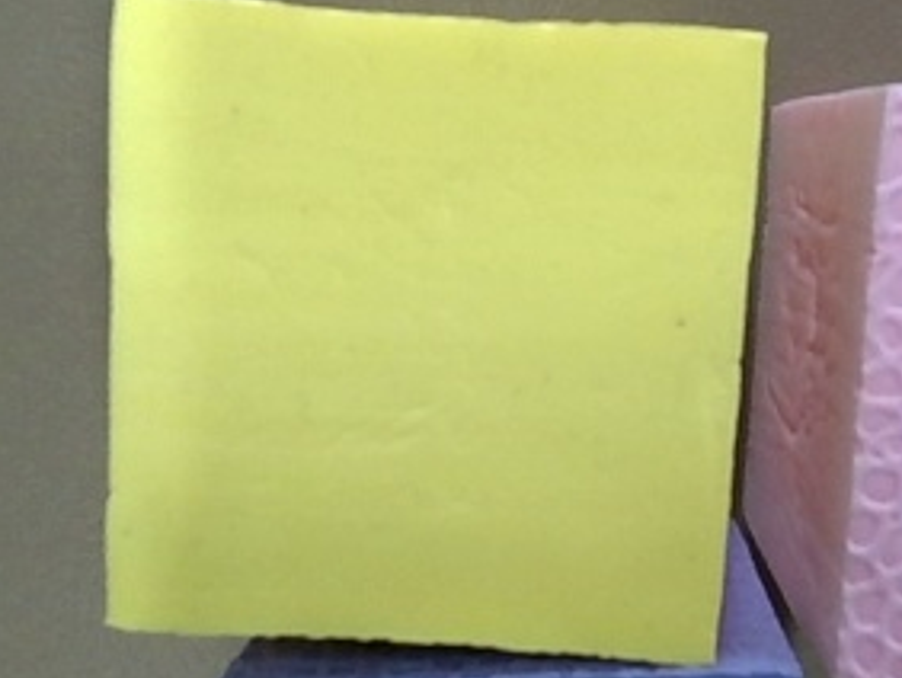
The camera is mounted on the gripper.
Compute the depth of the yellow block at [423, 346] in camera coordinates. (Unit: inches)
4.5
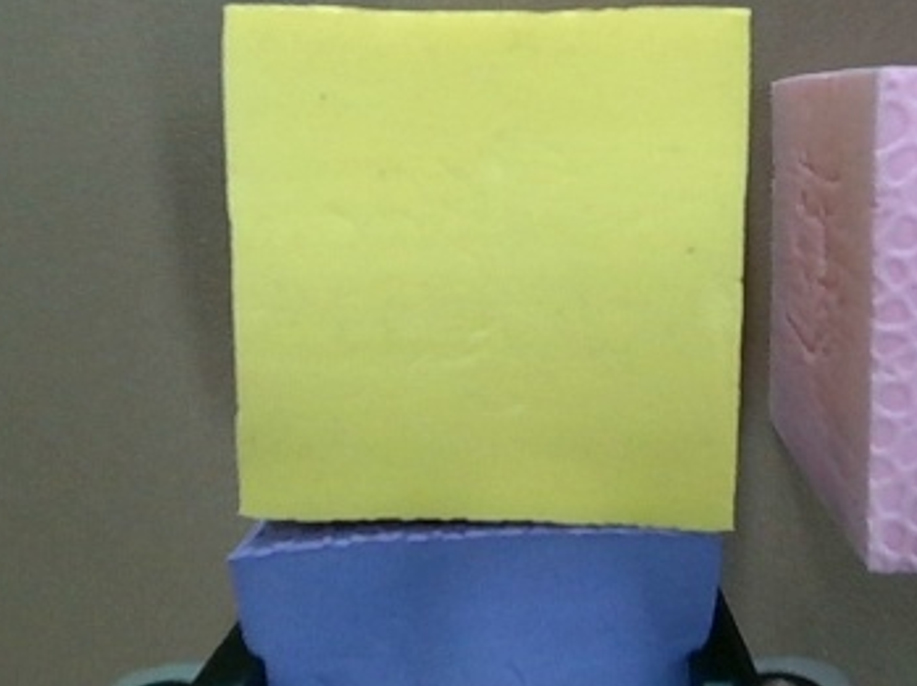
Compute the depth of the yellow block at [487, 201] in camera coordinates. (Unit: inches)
4.5
